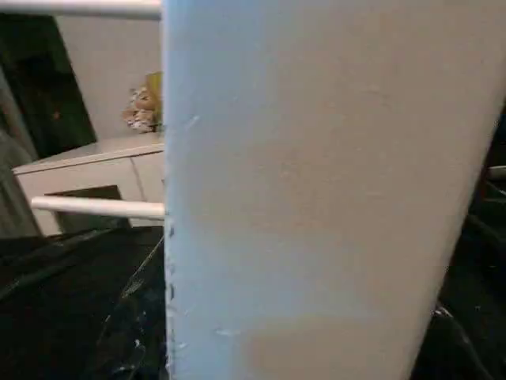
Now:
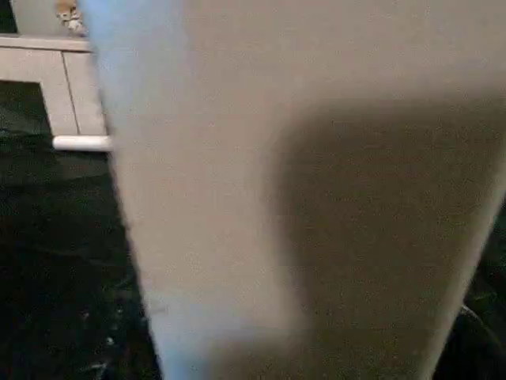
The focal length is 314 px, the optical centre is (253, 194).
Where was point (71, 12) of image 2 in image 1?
[134, 116]
